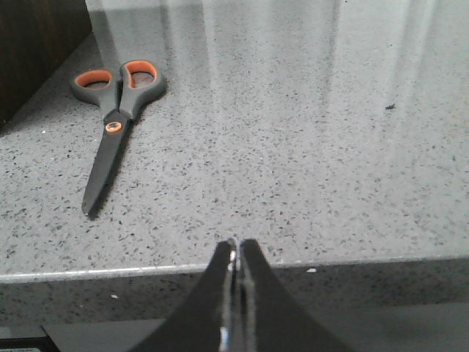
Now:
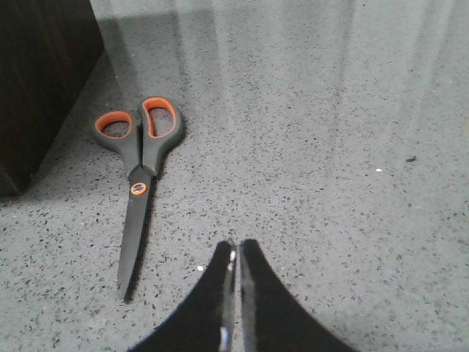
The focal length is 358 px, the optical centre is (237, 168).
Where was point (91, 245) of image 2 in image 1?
[60, 175]
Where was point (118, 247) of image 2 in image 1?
[87, 176]
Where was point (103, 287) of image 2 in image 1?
[68, 208]
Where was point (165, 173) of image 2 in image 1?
[142, 120]
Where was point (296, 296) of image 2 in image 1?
[271, 212]
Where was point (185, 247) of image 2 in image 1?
[158, 175]
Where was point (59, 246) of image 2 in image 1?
[25, 176]
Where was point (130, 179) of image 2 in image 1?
[106, 121]
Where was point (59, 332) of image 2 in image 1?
[15, 245]
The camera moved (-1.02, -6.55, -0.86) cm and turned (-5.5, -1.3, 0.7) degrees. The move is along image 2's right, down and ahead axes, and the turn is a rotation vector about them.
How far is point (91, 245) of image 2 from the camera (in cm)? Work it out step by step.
Same point in image 1: (60, 175)
Lens distortion: small
Corrected for the turn = (60, 175) rotated by (5.5, 1.3, -0.7) degrees = (69, 143)
Shift in y = 143 - 245 = -102 px
Pixels from centre = 143 - 168 = -25 px
Depth = (focal length * move down - pixels from centre * move ahead) / shift = (358 * (-6.55) - (-25) * (-0.86)) / (-102) = (-2344.9 - 21.5) / (-102) = -2366.4 / (-102) = 23.2 cm
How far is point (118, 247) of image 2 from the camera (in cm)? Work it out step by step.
Same point in image 1: (87, 176)
Lens distortion: small
Corrected for the turn = (87, 176) rotated by (5.5, 1.3, -0.7) degrees = (96, 143)
Shift in y = 143 - 247 = -104 px
Pixels from centre = 143 - 168 = -25 px
Depth = (focal length * move down - pixels from centre * move ahead) / shift = (358 * (-6.55) - (-25) * (-0.86)) / (-104) = (-2344.9 - 21.5) / (-104) = -2366.4 / (-104) = 22.8 cm
